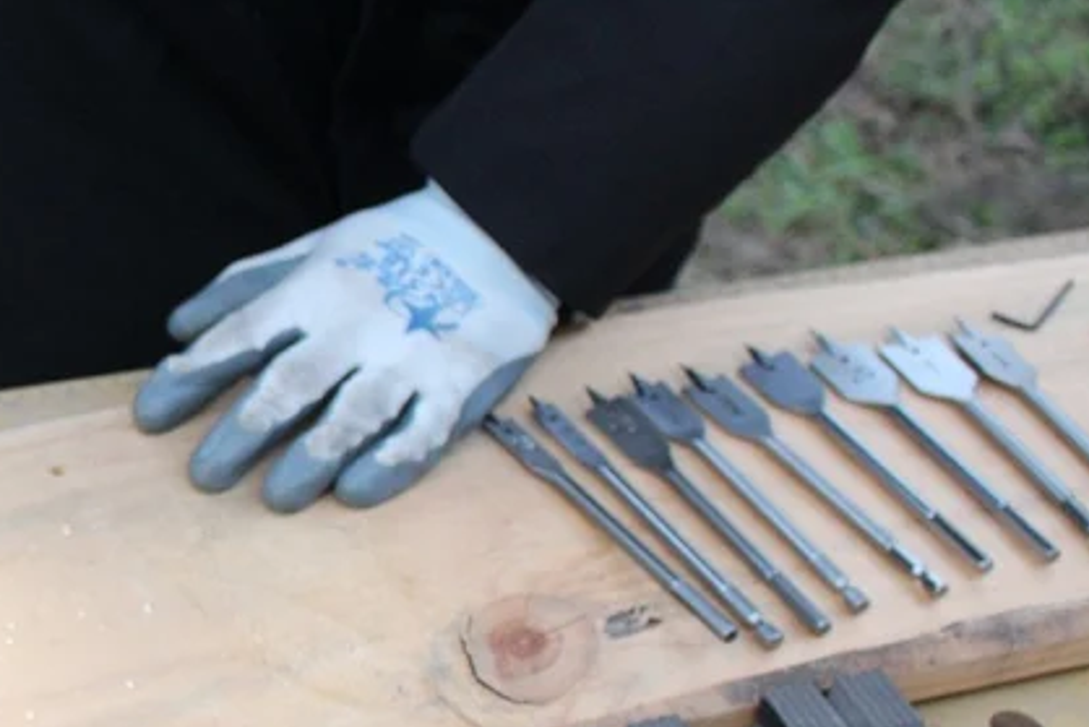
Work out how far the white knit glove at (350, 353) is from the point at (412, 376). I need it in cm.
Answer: 2.6 centimeters
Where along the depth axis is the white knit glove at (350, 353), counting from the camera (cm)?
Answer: 113.8 centimeters
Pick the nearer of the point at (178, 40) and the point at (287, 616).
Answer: The point at (287, 616)
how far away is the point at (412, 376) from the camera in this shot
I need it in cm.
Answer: 113.9 centimeters
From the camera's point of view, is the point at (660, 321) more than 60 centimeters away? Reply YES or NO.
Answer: YES
